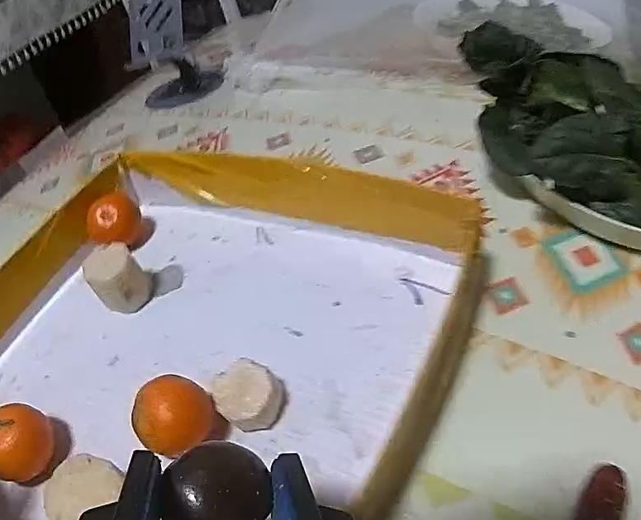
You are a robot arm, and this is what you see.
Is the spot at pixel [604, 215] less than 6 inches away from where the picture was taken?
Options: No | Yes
No
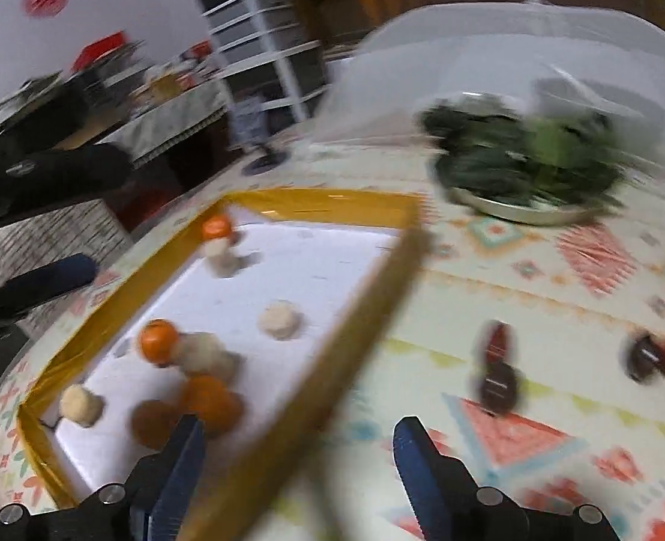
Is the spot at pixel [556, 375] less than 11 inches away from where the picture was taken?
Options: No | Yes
Yes
